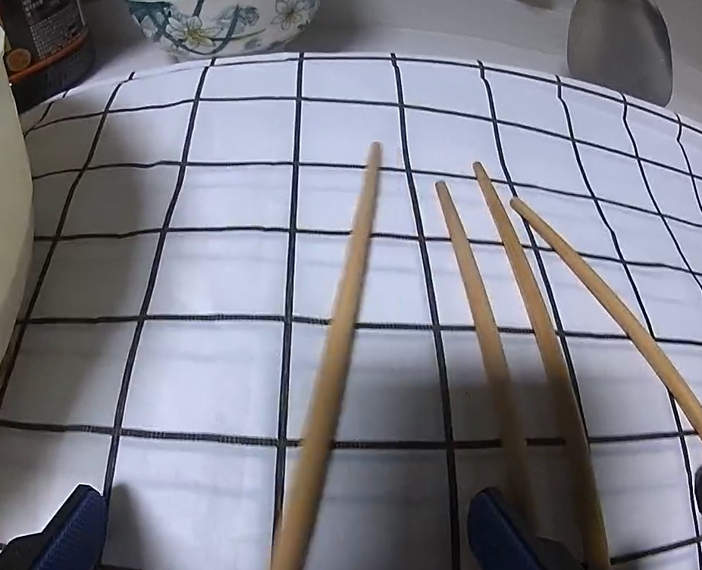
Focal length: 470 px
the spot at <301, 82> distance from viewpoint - 20.9 cm
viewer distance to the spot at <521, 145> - 21.2 cm
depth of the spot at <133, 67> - 25.7 cm
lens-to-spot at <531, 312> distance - 15.4 cm
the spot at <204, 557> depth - 9.7 cm
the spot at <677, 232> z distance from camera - 20.2 cm
